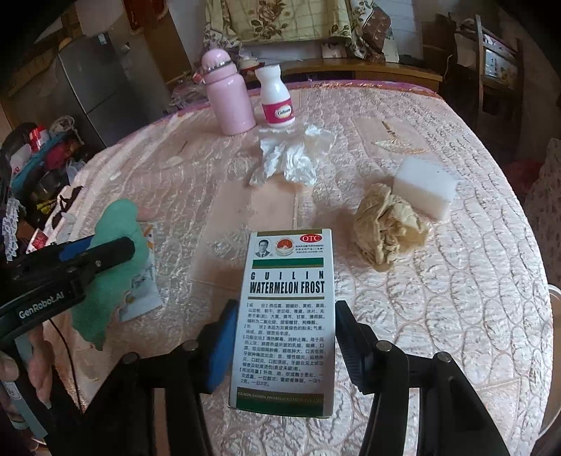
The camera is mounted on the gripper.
Figure out the depth difference between the white pill bottle at (x=276, y=98) and the closer crumpled tan paper at (x=385, y=228)
[cm] A rough figure will do. Answer in JSON.
=> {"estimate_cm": 15}
Need depth of the point at (x=369, y=279) from the camera. [cm] A rough figure will do. Answer in JSON.
=> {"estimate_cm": 15}
the point at (x=132, y=362) or the crumpled white tissue at (x=290, y=158) nearer to camera
Answer in JSON.
=> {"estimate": "point at (x=132, y=362)"}
The pink bottle at (x=228, y=98) — depth? [cm] A rough figure will do. Answer in JSON.
=> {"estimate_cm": 28}
Checking: how far is the white sponge block at (x=424, y=187) from my camera right now? [cm] A rough figure will do. Answer in JSON.
=> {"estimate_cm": 15}
Range to the point at (x=103, y=268)? [cm] A rough figure will do. Answer in JSON.
=> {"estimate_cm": 11}
Tell me how far it is between the pink bottle at (x=228, y=98) and the crumpled tan paper at (x=385, y=228). [cm] A rough figure will do. Answer in JSON.
=> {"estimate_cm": 32}
Please tell me the depth of the white medicine box at (x=288, y=315) as seen from the camera. [cm] A rough figure will do. Answer in JSON.
=> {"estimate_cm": 10}
